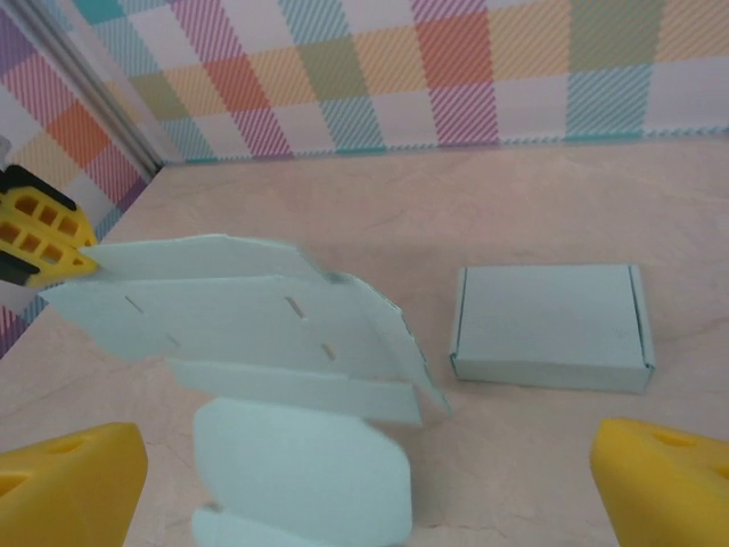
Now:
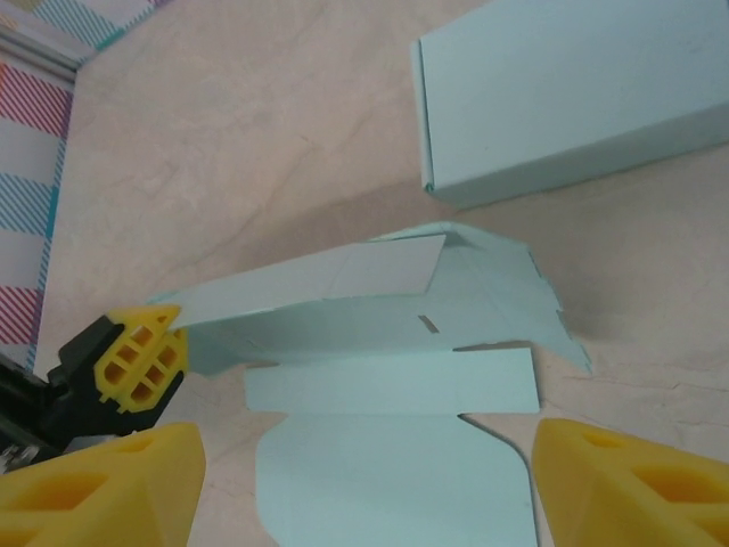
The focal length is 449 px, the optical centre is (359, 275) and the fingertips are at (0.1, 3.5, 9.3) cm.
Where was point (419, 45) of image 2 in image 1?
[466, 271]
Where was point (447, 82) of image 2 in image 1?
[479, 299]
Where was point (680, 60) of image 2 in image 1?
[612, 338]
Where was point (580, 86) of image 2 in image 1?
[558, 330]
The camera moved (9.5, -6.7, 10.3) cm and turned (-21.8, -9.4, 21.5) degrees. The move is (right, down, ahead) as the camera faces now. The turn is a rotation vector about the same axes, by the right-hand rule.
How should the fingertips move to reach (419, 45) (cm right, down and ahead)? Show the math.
Same point in image 1: (466, 271)
Lens distortion: small
With the camera's turn undone = (466, 271) rotated by (21.8, 9.4, -21.5) degrees = (516, 26)
Parallax in x = 516 - 419 = 97 px
Pixels from centre = 516 - 359 = 157 px
Depth = (focal length * move right - pixels from centre * move ahead) / parallax = (449 * 9.5 - 157 * 10.3) / 97 = (4265.5 - 1617.1) / 97 = 2648.4 / 97 = 27.3 cm
Right of the camera = (x - centre x) * depth / focal length = (419 - 359) * 27.3 / 449 = 3.6 cm
Down from the camera = (y - centre y) * depth / focal length = (45 - 275) * 27.3 / 449 = -14.0 cm
From the fingertips = (right, down, depth) - fingertips = (3.6, -14.0, 27.3) - (0.1, 3.5, 9.3) = (3.5, -17.5, 18.0) cm
Between the fingers? no
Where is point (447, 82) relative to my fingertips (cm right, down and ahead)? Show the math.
Same point in image 1: (479, 299)
Lens distortion: small
With the camera's turn undone = (479, 299) rotated by (21.8, 9.4, -21.5) degrees = (540, 53)
Parallax in x = 540 - 447 = 93 px
Pixels from centre = 540 - 359 = 181 px
Depth = (focal length * move right - pixels from centre * move ahead) / parallax = (449 * 9.5 - 181 * 10.3) / 93 = (4265.5 - 1864.3) / 93 = 2401.2 / 93 = 25.8 cm
Right of the camera = (x - centre x) * depth / focal length = (447 - 359) * 25.8 / 449 = 5.1 cm
Down from the camera = (y - centre y) * depth / focal length = (82 - 275) * 25.8 / 449 = -11.1 cm
From the fingertips = (right, down, depth) - fingertips = (5.1, -11.1, 25.8) - (0.1, 3.5, 9.3) = (5.0, -14.6, 16.5) cm
Between the fingers? no
